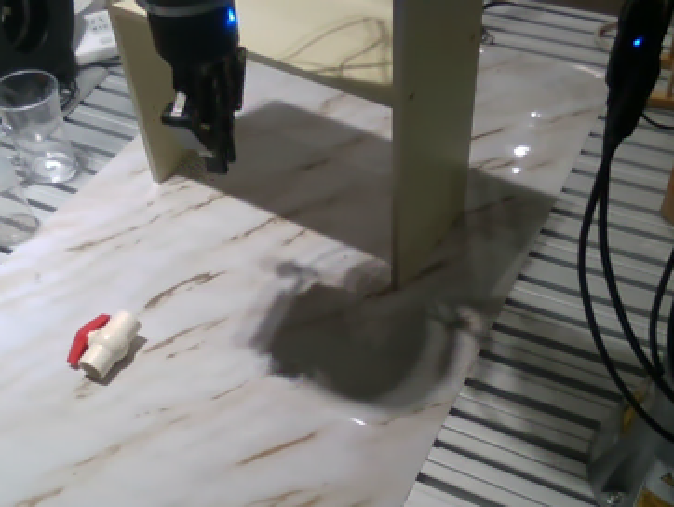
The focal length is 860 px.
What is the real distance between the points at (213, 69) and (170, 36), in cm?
6.2
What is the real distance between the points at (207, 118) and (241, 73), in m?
0.070
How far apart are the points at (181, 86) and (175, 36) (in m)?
0.047
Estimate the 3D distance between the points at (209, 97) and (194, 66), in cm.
4.2
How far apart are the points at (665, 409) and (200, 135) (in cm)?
46.3
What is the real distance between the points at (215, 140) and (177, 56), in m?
0.093
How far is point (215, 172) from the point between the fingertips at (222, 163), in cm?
2.8
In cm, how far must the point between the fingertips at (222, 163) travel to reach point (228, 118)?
4.6
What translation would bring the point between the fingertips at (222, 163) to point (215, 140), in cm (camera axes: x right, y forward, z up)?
0.0, -5.1, 1.0
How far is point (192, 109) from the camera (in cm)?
79.0
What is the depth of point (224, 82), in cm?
78.7
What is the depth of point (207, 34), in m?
0.711
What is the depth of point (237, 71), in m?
0.817
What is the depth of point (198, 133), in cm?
76.2
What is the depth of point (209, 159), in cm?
81.3
